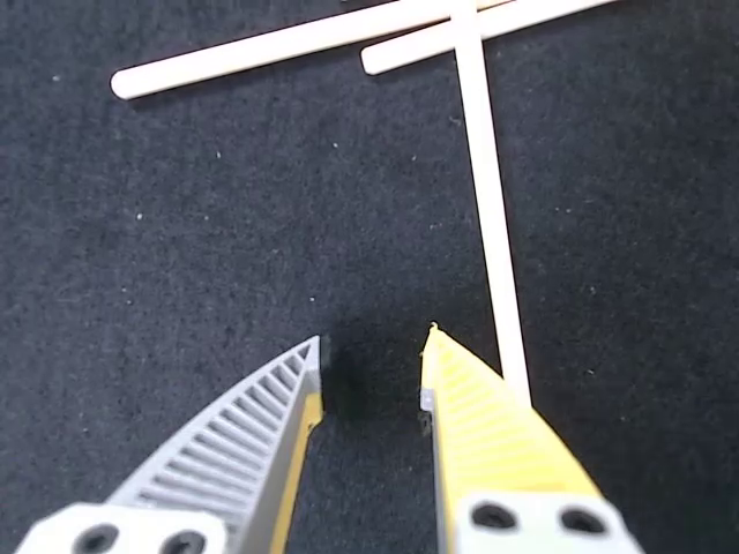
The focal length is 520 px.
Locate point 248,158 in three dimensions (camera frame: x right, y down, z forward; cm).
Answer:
(-2.5, -2.6, 12.3)

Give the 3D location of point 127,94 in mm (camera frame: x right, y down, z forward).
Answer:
(-53, -41, 122)

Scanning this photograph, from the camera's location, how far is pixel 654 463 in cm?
12.5

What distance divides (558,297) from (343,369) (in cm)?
5.3

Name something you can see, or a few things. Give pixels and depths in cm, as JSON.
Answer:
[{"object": "chopstick", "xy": [489, 231], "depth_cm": 12.0}]

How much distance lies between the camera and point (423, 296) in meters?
0.124

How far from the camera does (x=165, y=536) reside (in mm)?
68

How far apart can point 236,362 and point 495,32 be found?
0.316 ft

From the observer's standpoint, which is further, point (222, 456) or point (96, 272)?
point (96, 272)

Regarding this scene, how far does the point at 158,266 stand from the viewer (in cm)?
12.6

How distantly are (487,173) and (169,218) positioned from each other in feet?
0.246

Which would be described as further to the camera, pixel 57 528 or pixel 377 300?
pixel 377 300

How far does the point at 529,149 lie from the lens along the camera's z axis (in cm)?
12.0

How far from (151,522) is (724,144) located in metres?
0.135

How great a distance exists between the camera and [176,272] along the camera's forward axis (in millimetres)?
126

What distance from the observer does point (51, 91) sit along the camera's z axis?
123 mm

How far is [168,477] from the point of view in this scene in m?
0.083
